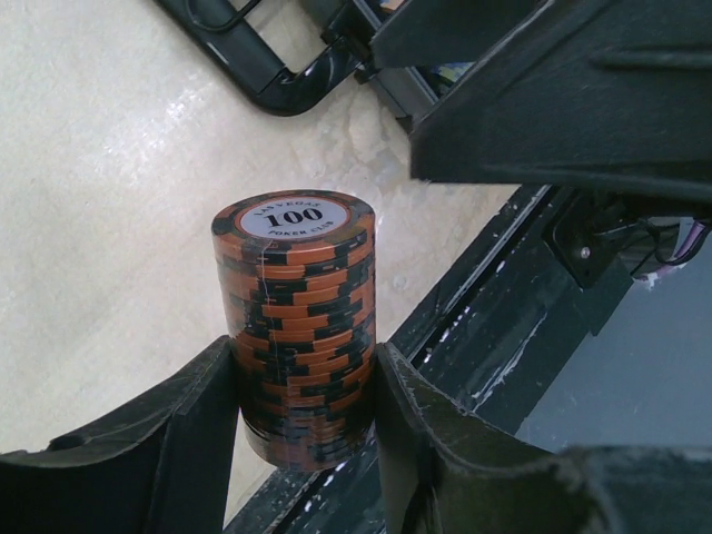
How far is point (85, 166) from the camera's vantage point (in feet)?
0.75

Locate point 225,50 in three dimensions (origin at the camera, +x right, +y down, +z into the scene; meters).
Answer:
(-0.066, -0.109, 0.239)

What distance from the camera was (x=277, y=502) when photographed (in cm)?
30.1

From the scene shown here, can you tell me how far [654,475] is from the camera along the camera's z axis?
0.107 ft

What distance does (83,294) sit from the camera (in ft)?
0.77

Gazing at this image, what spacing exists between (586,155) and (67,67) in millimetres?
235

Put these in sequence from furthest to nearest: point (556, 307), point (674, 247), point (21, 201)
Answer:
point (674, 247), point (556, 307), point (21, 201)

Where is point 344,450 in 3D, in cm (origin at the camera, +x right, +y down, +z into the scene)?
(-0.3, 4.9, 12.8)

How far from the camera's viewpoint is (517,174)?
3.79 inches

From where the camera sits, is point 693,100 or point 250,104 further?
point 250,104

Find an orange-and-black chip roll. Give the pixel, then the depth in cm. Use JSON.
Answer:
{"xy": [295, 323], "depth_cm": 10.7}

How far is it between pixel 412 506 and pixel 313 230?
0.195 ft

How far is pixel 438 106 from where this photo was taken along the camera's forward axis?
3.61 inches

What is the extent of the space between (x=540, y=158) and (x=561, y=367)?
1.157 feet

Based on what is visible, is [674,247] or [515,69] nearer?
[515,69]

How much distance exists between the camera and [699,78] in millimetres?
87

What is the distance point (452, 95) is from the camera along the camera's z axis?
0.09 m

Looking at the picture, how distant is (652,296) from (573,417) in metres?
0.14
